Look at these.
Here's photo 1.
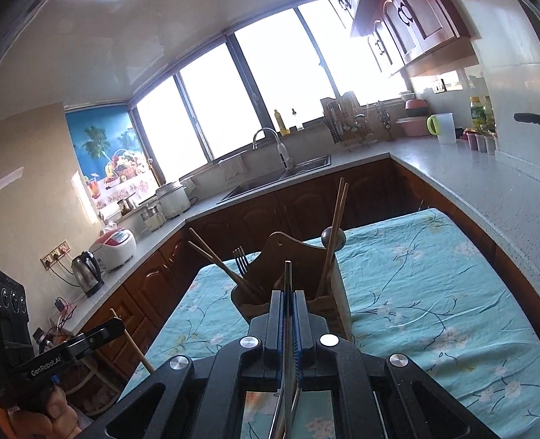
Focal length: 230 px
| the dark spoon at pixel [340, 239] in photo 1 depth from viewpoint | 11.7 inches |
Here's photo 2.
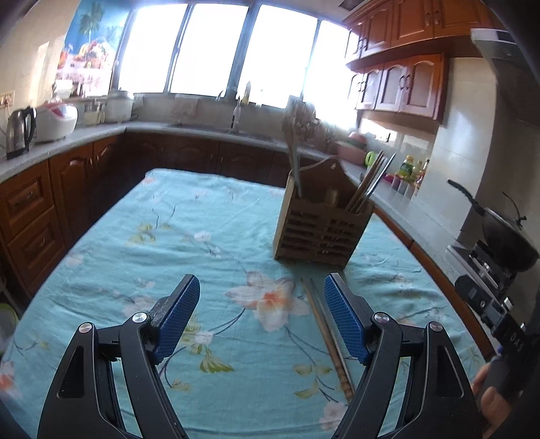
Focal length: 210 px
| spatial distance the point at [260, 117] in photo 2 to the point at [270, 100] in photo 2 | 10.4 inches |
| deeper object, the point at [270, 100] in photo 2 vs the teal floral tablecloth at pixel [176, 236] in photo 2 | the point at [270, 100] in photo 2 |
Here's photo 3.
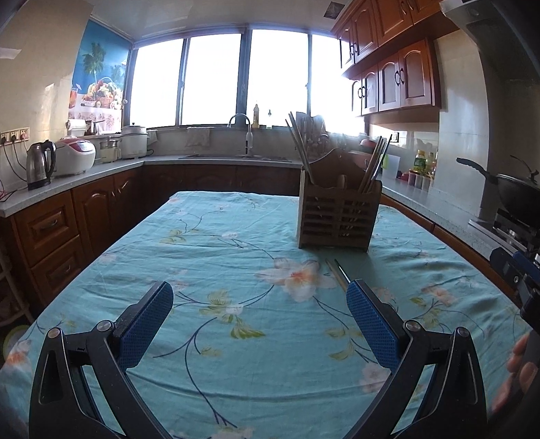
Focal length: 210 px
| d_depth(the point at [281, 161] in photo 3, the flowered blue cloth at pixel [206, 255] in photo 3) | 42.2 inches |
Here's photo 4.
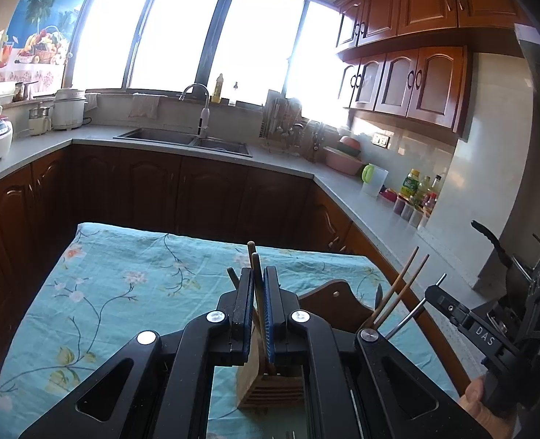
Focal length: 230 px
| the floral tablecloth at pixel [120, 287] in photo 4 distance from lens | 12.3 inches |
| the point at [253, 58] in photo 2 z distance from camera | 60.0 inches |
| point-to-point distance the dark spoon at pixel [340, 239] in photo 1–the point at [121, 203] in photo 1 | 76.4 inches |
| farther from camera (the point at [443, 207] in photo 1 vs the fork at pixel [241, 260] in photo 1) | the point at [443, 207] in photo 1 |
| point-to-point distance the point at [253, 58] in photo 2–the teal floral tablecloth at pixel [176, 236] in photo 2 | 77.0 inches |
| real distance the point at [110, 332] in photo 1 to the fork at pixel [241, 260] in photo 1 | 8.7 inches |
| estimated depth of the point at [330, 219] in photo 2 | 12.5 inches |
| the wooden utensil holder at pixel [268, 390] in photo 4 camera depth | 6.8 inches |
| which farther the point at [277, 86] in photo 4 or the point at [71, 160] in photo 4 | the point at [277, 86] in photo 4 |
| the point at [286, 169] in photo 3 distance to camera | 53.6 inches |
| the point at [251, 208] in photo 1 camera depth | 56.0 inches |
